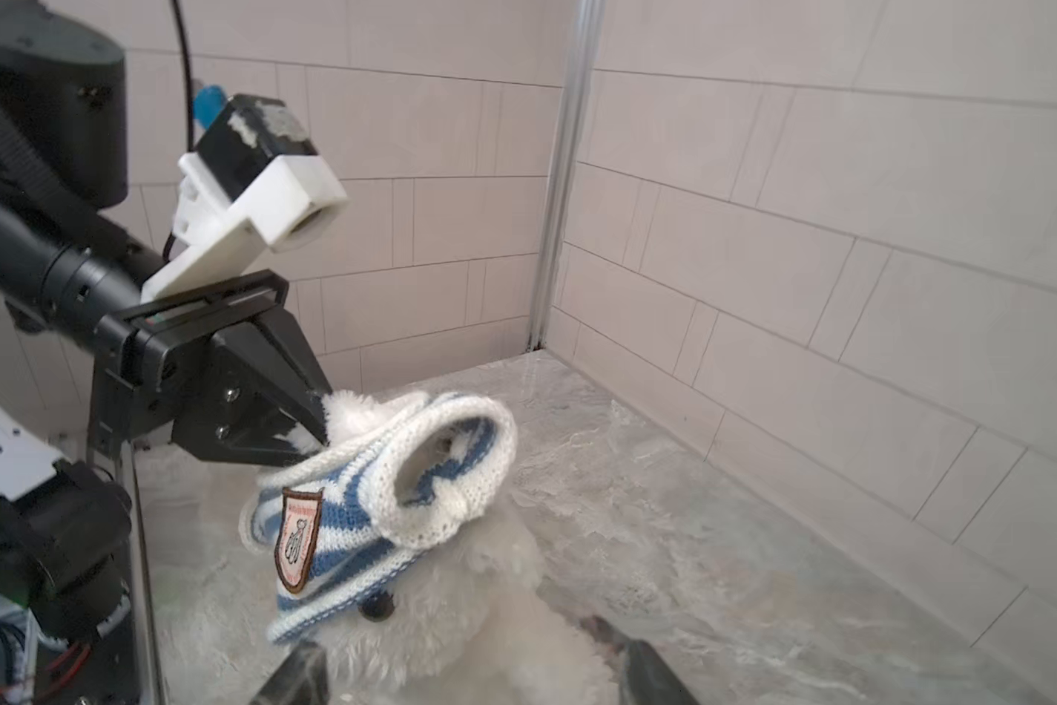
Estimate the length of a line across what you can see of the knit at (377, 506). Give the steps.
Real size ≈ 4.8 cm
Edges: (339, 443), (412, 563)
Apparent size = √((412 − 339)² + (563 − 443)²) = 140 px
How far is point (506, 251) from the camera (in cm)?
92.7
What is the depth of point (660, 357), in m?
0.81
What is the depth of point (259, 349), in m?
0.22
